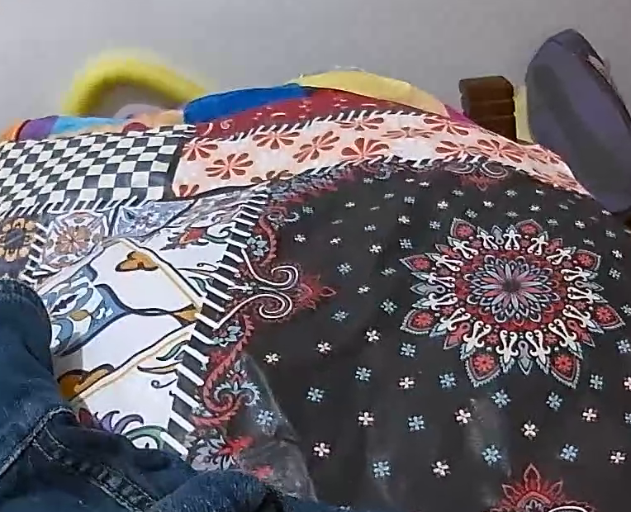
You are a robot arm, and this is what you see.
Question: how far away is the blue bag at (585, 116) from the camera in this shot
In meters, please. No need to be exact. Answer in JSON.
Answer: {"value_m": 1.07}

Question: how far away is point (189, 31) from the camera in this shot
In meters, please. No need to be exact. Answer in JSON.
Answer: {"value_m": 1.14}

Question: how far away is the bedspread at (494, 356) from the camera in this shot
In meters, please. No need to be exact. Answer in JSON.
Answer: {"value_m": 0.20}

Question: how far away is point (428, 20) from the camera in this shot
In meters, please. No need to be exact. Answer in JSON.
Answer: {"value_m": 1.17}

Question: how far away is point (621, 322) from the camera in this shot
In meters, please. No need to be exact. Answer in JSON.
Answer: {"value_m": 0.20}

